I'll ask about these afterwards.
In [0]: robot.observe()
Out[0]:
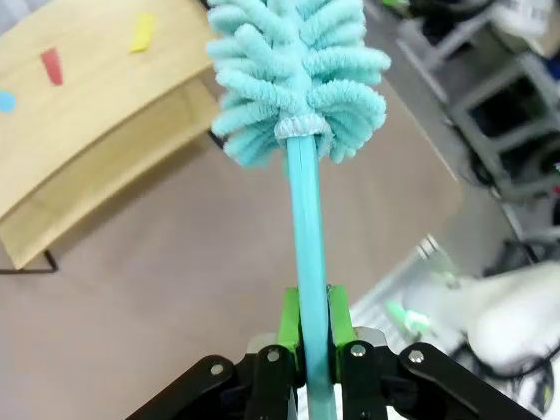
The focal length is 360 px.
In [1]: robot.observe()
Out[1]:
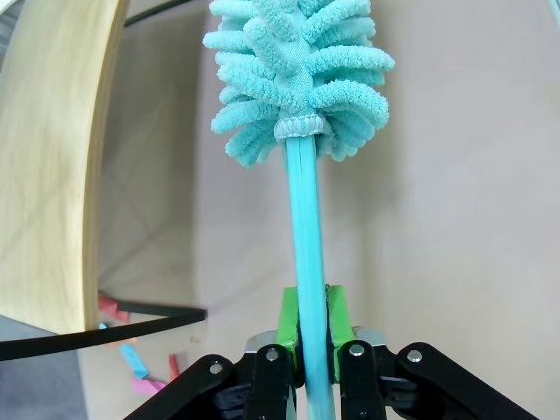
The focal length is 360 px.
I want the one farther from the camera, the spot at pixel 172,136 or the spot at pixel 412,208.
The spot at pixel 172,136 is more distant.
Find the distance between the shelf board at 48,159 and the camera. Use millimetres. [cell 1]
About 239 mm from the camera.
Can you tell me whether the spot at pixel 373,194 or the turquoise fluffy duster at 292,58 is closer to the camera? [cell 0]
Going with the turquoise fluffy duster at 292,58.
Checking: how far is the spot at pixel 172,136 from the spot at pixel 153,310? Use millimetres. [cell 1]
They're about 198 mm apart.
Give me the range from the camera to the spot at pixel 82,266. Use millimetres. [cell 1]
Roughly 213 mm.
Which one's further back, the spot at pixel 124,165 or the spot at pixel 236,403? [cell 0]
I'd go with the spot at pixel 124,165.
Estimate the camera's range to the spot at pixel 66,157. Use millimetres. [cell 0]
Close to 301 mm.
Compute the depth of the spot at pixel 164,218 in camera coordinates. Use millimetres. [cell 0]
644 mm.
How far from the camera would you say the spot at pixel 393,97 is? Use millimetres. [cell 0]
Around 785 mm.
